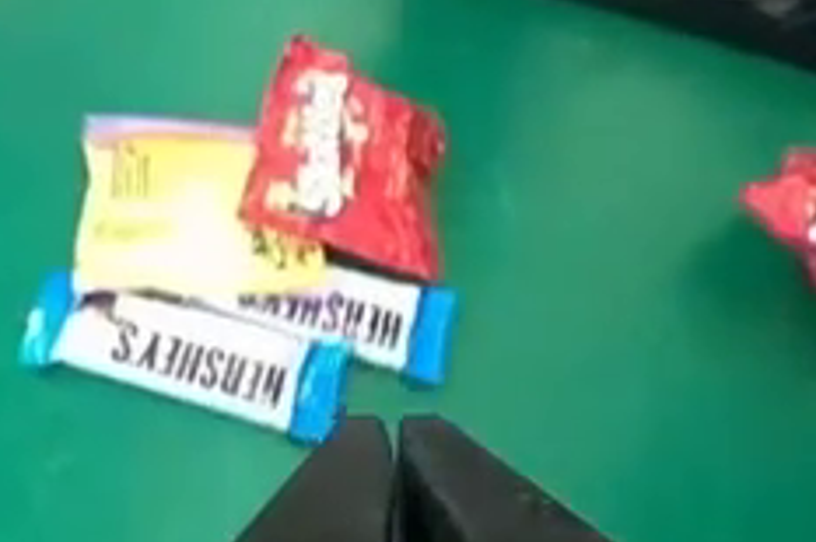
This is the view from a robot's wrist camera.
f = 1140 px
Q: If you numbered the red packet at (x=348, y=138) and the yellow packet at (x=162, y=243) from left to right, which would get number 1: the red packet at (x=348, y=138) or the yellow packet at (x=162, y=243)?
[A] the red packet
[B] the yellow packet
A: B
Q: Nudging the yellow packet at (x=162, y=243) so it sits nearer the image's vertical centre line means moving it which way, right or left?
[A] right
[B] left
A: A
